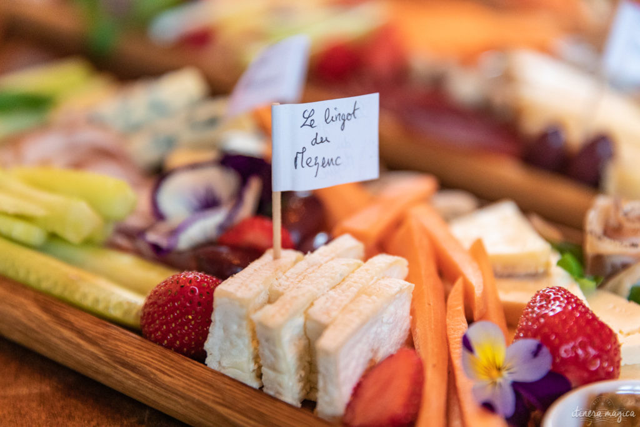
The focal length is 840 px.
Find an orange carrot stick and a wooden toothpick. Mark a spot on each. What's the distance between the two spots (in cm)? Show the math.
Orange carrot stick: at (454, 257), depth ~ 28.3 cm
Wooden toothpick: at (276, 211), depth ~ 25.7 cm
Gap in the image plane ~ 6.0 cm
Depth gap = 28.3 - 25.7 = 2.6 cm
Straight-line distance = sqrt(gap in the image plane**2 + depth gap**2) = sqrt(6.0**2 + 2.6**2) = 6.5 cm
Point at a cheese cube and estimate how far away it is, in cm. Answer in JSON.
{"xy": [237, 320], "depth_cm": 23.5}
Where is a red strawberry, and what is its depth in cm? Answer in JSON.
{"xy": [571, 336], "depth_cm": 23.5}
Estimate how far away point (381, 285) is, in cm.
24.5
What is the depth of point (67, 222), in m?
0.289
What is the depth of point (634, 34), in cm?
37.4
